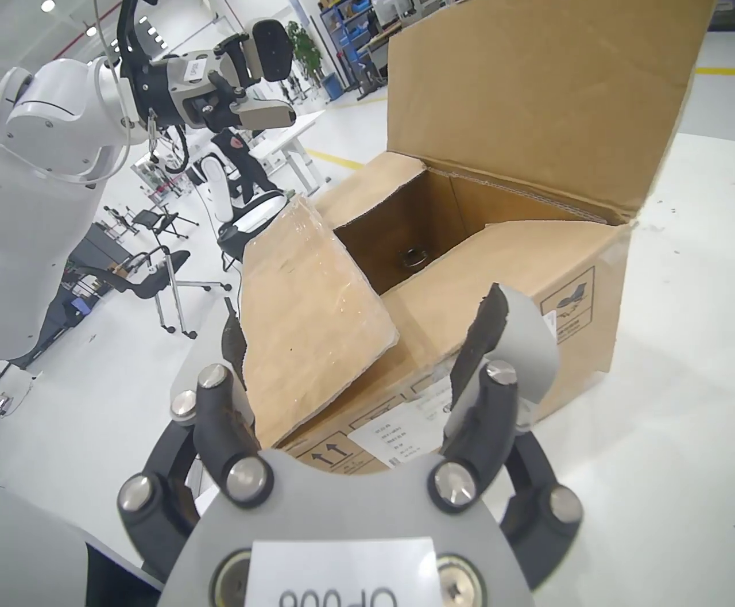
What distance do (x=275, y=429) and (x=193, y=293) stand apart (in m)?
2.749

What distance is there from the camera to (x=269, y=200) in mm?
2263

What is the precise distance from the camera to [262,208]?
2.214 metres

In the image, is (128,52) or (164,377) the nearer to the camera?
(128,52)

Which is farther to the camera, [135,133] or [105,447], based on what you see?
[105,447]

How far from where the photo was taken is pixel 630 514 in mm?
162

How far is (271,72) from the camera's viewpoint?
29.9 centimetres

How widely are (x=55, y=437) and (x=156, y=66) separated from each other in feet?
10.252

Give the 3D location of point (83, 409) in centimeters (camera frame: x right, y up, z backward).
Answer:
(-217.7, -90.2, -208.8)

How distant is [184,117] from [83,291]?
521.6 cm

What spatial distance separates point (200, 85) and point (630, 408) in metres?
0.442

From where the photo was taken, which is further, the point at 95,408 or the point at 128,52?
the point at 95,408

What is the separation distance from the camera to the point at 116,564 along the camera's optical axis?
374 mm

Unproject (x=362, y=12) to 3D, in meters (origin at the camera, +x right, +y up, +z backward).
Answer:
(0.112, 5.089, -4.632)

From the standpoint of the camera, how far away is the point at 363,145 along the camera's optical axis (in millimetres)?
3042

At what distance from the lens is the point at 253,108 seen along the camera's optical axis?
234 mm

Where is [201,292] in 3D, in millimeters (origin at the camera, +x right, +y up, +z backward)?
(-1370, 26, -2422)

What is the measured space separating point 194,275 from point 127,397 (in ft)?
3.981

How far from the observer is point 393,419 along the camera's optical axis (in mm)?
161

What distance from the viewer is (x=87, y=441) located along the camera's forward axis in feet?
5.843

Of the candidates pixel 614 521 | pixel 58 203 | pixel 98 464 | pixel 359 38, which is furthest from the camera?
pixel 359 38

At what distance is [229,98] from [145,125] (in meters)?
0.099

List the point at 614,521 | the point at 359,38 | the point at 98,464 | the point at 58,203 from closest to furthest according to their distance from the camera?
1. the point at 614,521
2. the point at 58,203
3. the point at 98,464
4. the point at 359,38
